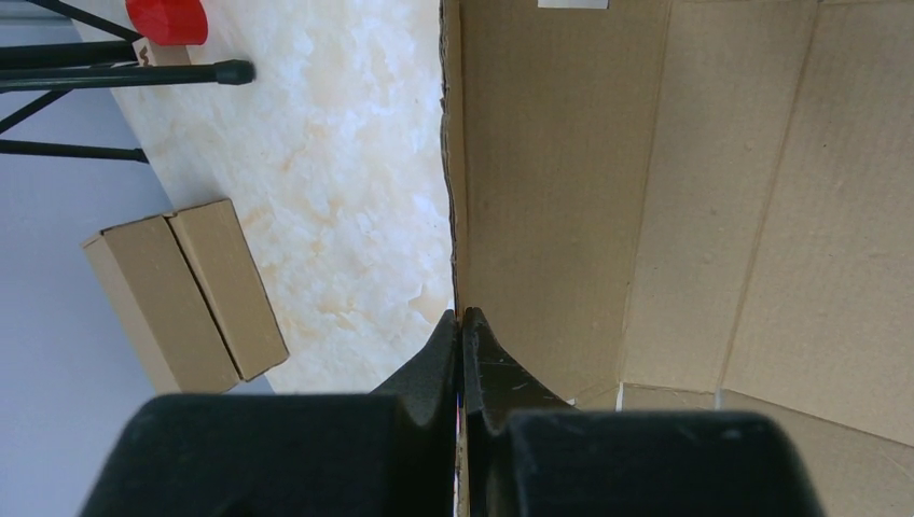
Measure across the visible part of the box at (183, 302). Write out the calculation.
True size ≈ 13.6 cm
Endpoints: (122, 326), (257, 275)
Size in pixels = √((257 − 122)² + (326 − 275)²) = 144 px
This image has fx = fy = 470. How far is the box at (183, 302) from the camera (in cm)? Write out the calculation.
Distance = focal length × true size ÷ size in pixels = 470 × 13.6 ÷ 144 = 44.4 cm
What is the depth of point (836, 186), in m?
0.176
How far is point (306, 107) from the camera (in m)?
0.344
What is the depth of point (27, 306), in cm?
46.7
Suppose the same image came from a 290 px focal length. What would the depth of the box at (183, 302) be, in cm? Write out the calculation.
Distance = focal length × true size ÷ size in pixels = 290 × 13.6 ÷ 144 = 27.4 cm
